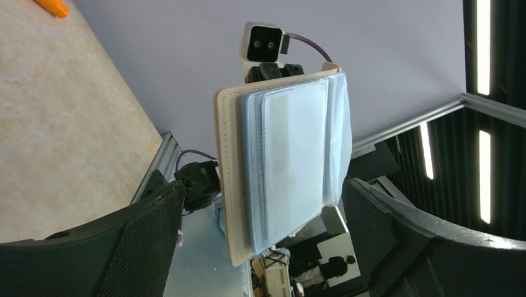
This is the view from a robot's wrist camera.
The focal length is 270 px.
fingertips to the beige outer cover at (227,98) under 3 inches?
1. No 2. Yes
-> 2. Yes
